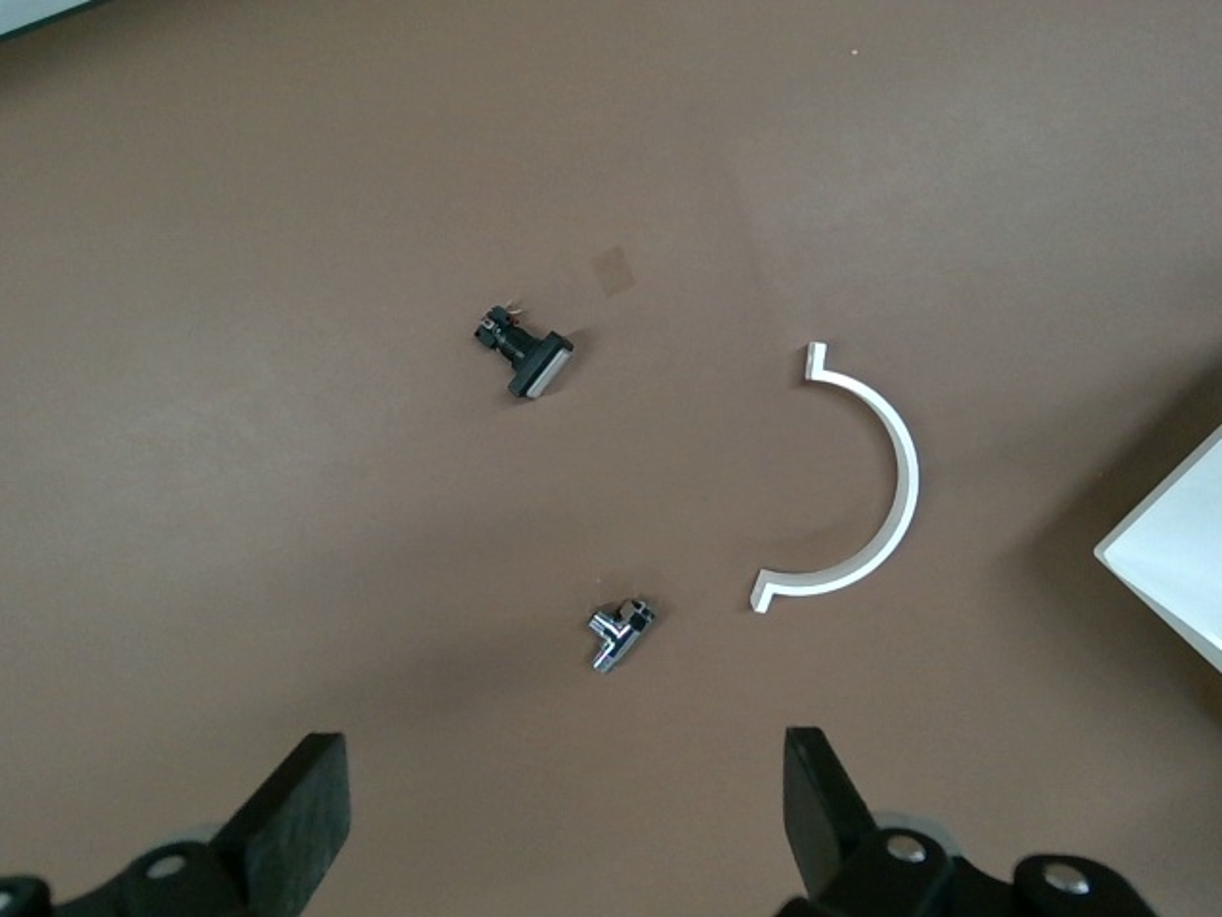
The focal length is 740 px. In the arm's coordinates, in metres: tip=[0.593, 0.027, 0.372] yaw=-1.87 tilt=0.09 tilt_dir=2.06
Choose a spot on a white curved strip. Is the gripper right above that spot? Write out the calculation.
White curved strip: at (825, 581)
Going straight down, the gripper lands at: (636, 472)
Gap right in the picture ≈ 0.135 m
Gap up in the picture ≈ -0.078 m
Picture right, in the arm's axes = (cos(yaw), sin(yaw)) = (cos(-1.87), sin(-1.87)) = (-0.295, -0.956)
Picture up, in the arm's axes = (-sin(yaw), cos(yaw)) = (0.956, -0.295)
Move = gap right * picture right + gap up * picture up = 0.135 * (-0.295, -0.956) + (-0.078) * (0.956, -0.295) = (-0.114, -0.106) m
Target = tip + move = (0.593, 0.027) + (-0.114, -0.106) = (0.479, -0.079) m
Distance to move = sqrt((-0.114)^2 + (-0.106)^2) = 0.156 m
Lined up (within 0.02 m)? 0.156 >= 0.02, so no
